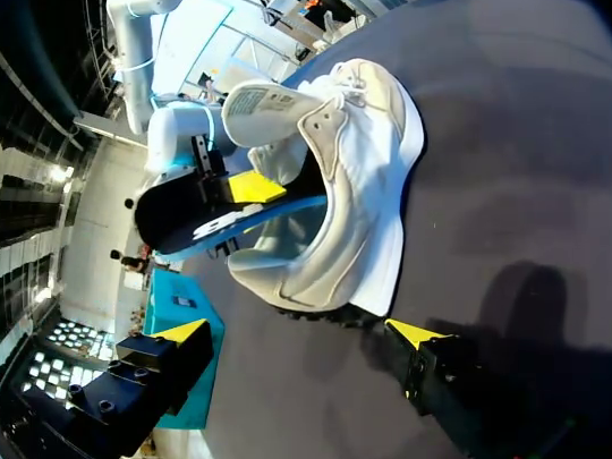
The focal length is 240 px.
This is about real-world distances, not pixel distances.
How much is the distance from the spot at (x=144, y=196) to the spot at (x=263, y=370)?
26.0cm
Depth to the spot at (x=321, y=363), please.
21.4cm
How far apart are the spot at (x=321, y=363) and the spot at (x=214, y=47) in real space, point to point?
384.3cm
